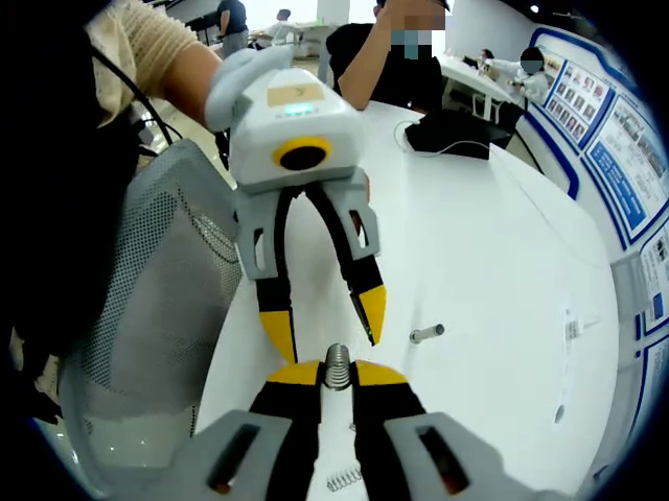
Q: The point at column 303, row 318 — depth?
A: 23.4 cm.
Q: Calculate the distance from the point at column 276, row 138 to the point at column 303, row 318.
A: 19.5 cm.
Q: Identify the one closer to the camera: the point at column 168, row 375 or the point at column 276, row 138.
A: The point at column 276, row 138.
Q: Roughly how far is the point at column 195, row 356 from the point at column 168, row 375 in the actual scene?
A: 5.4 cm.
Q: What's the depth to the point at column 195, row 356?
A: 22.8 cm.
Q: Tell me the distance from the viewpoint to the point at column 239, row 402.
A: 18.4 cm.
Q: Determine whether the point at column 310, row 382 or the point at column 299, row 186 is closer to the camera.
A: The point at column 310, row 382.
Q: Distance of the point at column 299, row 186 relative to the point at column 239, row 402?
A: 22.5 cm.
